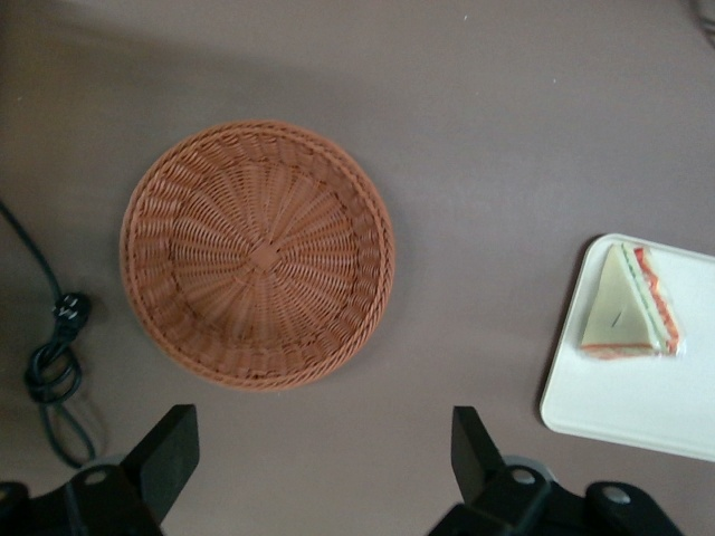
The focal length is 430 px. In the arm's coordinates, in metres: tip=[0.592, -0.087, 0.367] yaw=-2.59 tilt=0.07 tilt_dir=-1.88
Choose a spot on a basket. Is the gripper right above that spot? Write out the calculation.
Basket: pixel (257, 246)
Going straight down, the gripper lands at: (332, 282)
Gap right in the image ~ -0.087 m
Gap up in the image ~ 0.044 m
Image right, in the arm's axes = (cos(yaw), sin(yaw)) = (cos(-2.59), sin(-2.59)) = (-0.852, -0.524)
Image up, in the arm's axes = (-sin(yaw), cos(yaw)) = (0.524, -0.852)
Move = gap right * image right + gap up * image up = -0.087 * (-0.852, -0.524) + 0.044 * (0.524, -0.852) = (0.097, 0.008) m
New position = tip + move = (0.592, -0.087) + (0.097, 0.008) = (0.689, -0.079) m
Length of the move = sqrt(0.097**2 + 0.008**2) = 0.097 m
Lined up (within 0.02 m)? 0.097 >= 0.02, so no
